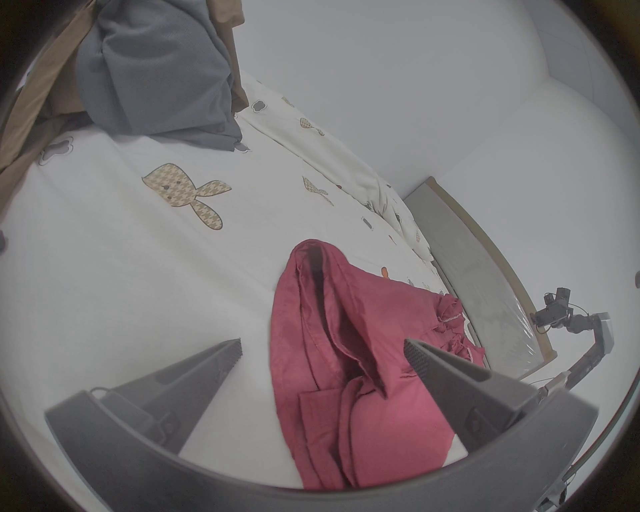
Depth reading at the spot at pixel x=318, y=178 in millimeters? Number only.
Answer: 404
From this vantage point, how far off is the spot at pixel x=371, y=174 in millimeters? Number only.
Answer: 525
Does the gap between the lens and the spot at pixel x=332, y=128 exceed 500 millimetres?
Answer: yes
